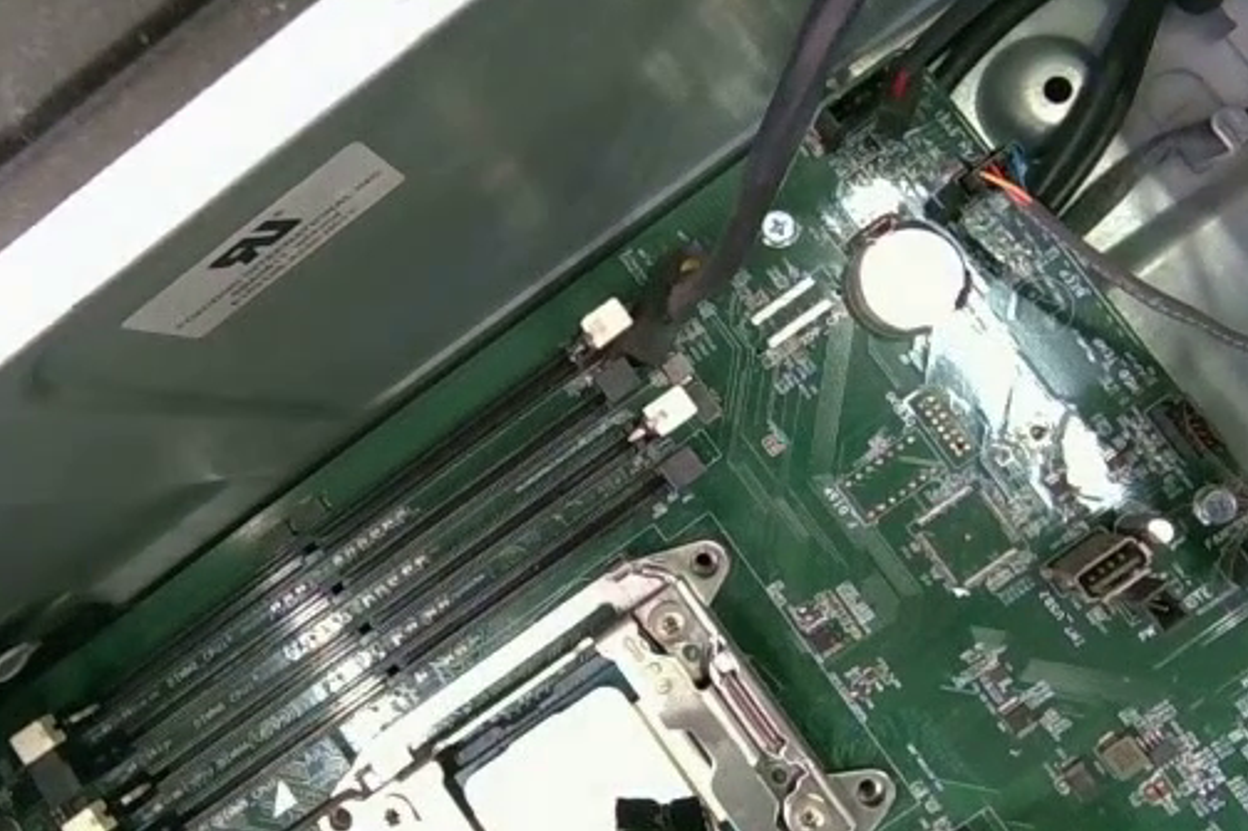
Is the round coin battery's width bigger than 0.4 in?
Yep.

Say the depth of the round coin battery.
7.6 in.

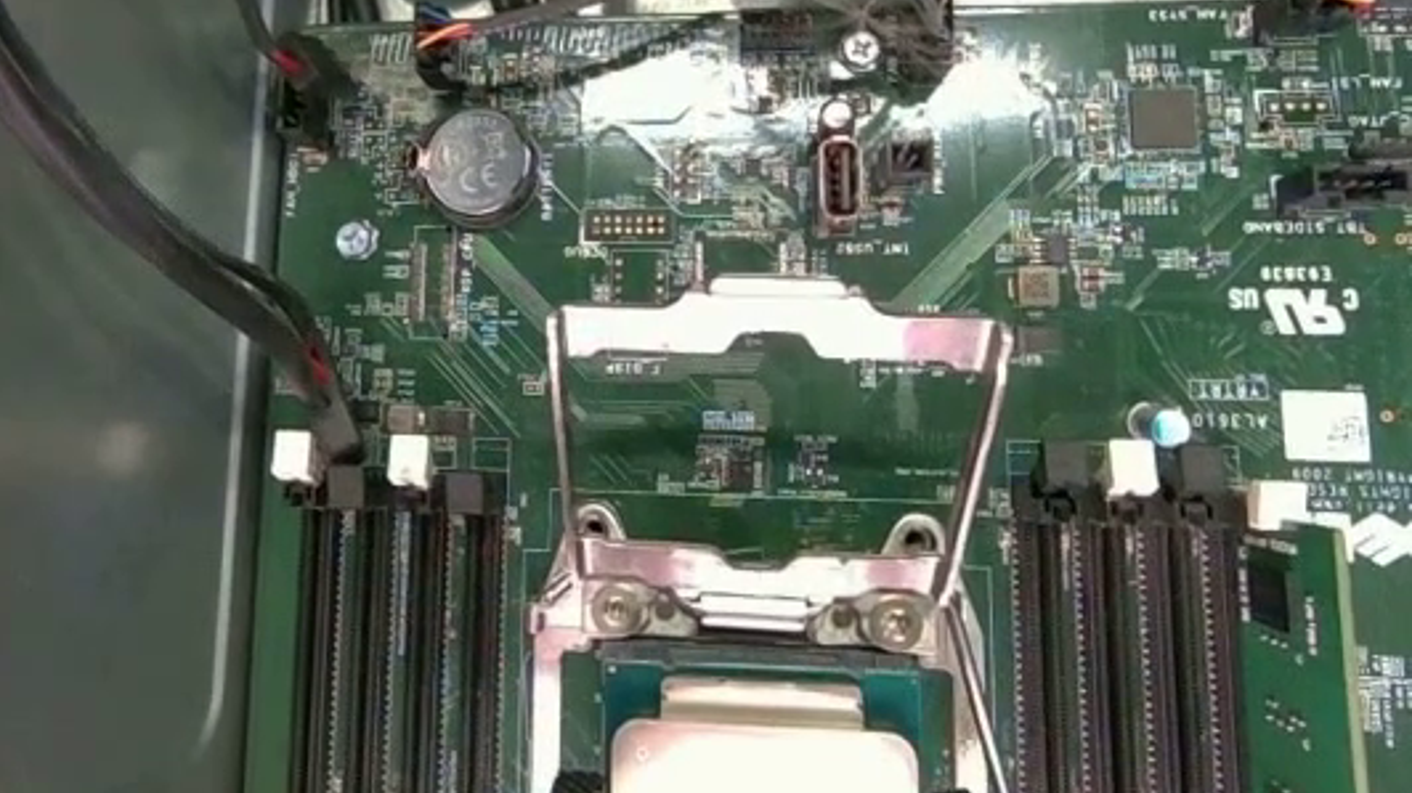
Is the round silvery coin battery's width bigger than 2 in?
Nope.

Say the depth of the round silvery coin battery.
7.7 in.

